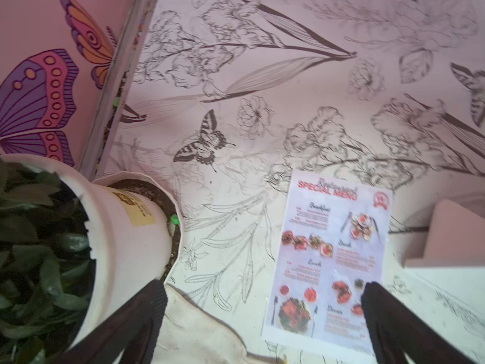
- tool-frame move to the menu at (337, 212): right: 10 centimeters, then down: 8 centimeters, then forward: 17 centimeters
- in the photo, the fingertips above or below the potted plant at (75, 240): below
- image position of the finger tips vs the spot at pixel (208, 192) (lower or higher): lower
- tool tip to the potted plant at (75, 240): 15 centimeters
